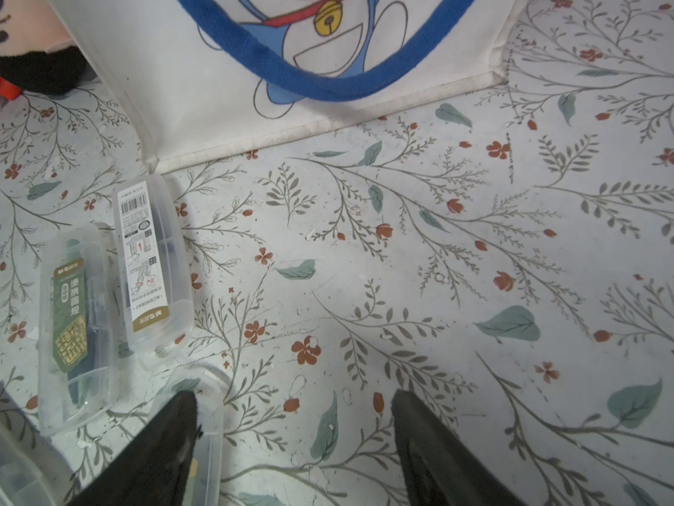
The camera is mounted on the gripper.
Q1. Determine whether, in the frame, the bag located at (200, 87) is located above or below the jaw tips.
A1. The bag located at (200, 87) appears above the jaw tips in the frame.

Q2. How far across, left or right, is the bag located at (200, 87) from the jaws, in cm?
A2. To line the gripper up with the bag located at (200, 87), it needs to move 7.4 centimetres left.

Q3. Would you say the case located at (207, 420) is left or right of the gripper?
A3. Horizontally, the case located at (207, 420) is offset from the gripper to the left.

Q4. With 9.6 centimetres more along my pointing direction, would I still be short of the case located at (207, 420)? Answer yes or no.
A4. no

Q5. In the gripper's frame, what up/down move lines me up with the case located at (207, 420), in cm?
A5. In the end effector's frame, the vertical correction needed to align with the case located at (207, 420) is 7.1 centimetres down.

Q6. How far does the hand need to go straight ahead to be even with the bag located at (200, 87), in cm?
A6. For the fingertips to be even with the bag located at (200, 87), the arm must advance 18.1 centimetres.

